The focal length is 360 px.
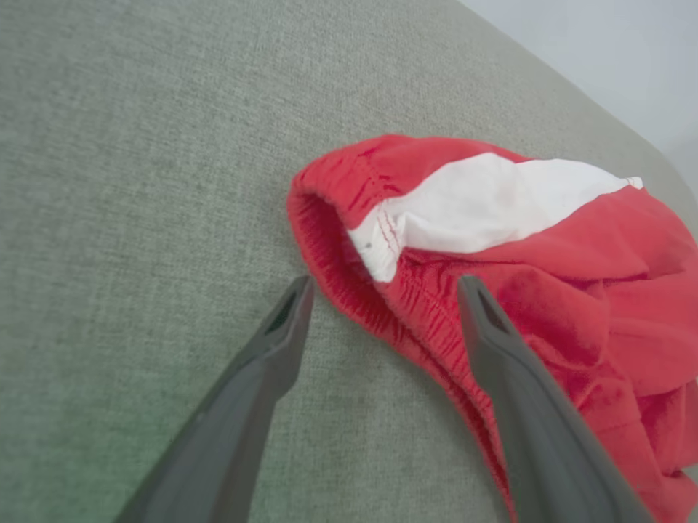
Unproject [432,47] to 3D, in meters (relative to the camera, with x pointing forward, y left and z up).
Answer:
(0.228, -0.054, 0.137)

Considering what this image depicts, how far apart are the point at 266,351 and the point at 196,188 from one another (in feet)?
0.219

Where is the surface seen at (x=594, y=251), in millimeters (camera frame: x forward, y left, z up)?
(175, -129, 5)

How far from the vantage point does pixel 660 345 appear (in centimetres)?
17.0

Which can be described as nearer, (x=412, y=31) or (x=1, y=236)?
(x=1, y=236)

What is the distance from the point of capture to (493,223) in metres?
0.140

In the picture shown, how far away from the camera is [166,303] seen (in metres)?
0.107

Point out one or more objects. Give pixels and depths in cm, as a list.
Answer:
- waistband [366,304]: 13.1 cm

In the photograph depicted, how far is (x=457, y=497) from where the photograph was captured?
13.3 centimetres

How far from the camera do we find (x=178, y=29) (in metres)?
0.139

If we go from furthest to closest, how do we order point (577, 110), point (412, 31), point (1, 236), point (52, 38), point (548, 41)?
point (548, 41)
point (577, 110)
point (412, 31)
point (52, 38)
point (1, 236)

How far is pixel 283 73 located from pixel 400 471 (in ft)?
0.541

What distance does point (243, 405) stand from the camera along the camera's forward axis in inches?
2.75

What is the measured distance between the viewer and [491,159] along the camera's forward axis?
142 mm

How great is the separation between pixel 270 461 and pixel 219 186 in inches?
3.55

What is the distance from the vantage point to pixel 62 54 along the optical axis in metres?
0.117

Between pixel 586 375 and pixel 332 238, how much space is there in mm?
118

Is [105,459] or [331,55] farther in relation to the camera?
[331,55]
